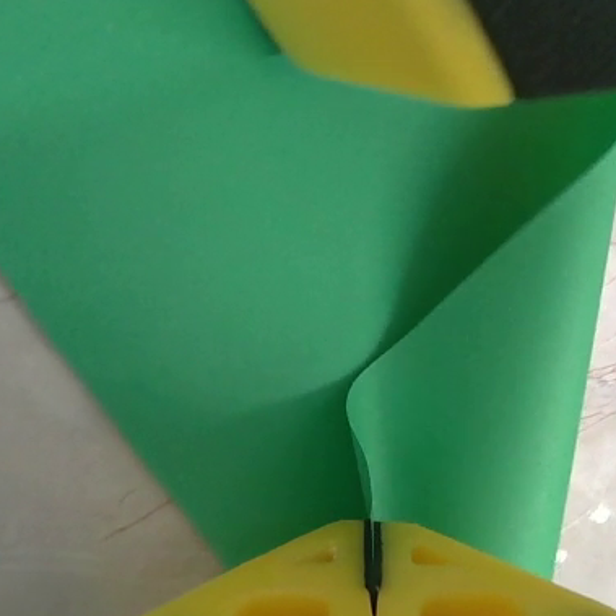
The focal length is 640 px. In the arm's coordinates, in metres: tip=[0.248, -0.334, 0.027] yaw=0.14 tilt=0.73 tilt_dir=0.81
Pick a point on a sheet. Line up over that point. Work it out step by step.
Sheet: at (184, 249)
Going straight down, the gripper lands at: (341, 539)
Offset right in the image ≈ -0.025 m
Offset up in the image ≈ 0.045 m
Image right, in the arm's axes = (cos(yaw), sin(yaw)) = (cos(0.14), sin(0.14)) = (0.990, 0.140)
Image up, in the arm's axes = (-sin(yaw), cos(yaw)) = (-0.140, 0.990)
Move = offset right × image right + offset up × image up = -0.025 × (0.990, 0.140) + 0.045 × (-0.140, 0.990) = (-0.031, 0.041) m
Goal = tip + move = (0.248, -0.334) + (-0.031, 0.041) = (0.217, -0.293) m
Distance to move = √((-0.031)² + 0.041²) = 0.051 m
Lined up before the move (within 0.02 m)? 0.051 ≥ 0.02, so no
